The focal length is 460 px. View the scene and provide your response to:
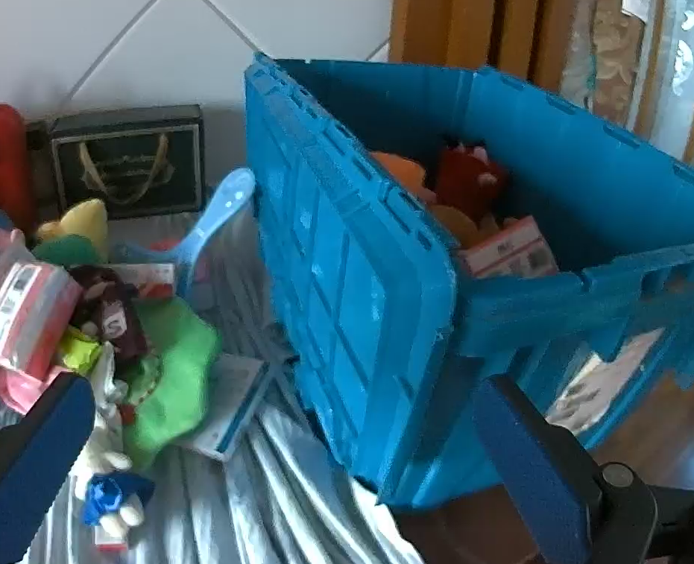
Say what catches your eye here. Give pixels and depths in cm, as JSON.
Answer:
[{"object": "big blue plastic crate", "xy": [369, 293], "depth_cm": 22.2}]

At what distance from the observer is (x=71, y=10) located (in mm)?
609

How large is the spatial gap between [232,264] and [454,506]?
0.441m

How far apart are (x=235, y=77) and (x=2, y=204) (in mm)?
499

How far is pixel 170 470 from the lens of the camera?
390mm

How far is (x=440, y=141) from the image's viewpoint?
0.731 metres

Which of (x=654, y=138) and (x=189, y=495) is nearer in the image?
(x=189, y=495)

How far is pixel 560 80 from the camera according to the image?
0.970 meters

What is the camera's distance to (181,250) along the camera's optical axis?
51.9 cm

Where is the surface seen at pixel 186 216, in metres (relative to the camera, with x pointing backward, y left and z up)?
(-0.770, 0.281, 0.114)

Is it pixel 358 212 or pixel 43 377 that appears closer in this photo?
pixel 358 212

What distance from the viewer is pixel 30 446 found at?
6.8 centimetres

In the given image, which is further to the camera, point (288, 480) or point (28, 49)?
point (28, 49)

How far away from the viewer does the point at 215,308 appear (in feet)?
1.872

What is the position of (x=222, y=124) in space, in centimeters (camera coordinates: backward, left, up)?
(-86.1, 24.6, 31.5)

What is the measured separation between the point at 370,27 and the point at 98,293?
0.762 meters

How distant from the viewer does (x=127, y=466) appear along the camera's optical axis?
35.5 cm

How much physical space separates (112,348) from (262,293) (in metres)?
0.234
